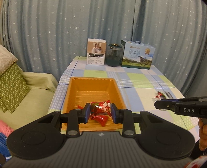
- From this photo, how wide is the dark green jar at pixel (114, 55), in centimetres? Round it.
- Approx. 11 centimetres.
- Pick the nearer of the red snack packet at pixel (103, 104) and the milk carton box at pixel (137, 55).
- The red snack packet.
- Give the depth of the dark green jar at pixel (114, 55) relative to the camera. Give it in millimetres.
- Approx. 710 millimetres.
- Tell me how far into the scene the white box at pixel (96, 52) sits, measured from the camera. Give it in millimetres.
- Approx. 686 millimetres.
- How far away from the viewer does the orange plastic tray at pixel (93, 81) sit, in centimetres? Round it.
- Approx. 46 centimetres.
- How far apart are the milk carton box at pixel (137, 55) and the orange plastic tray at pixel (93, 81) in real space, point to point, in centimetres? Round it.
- Approx. 47 centimetres.
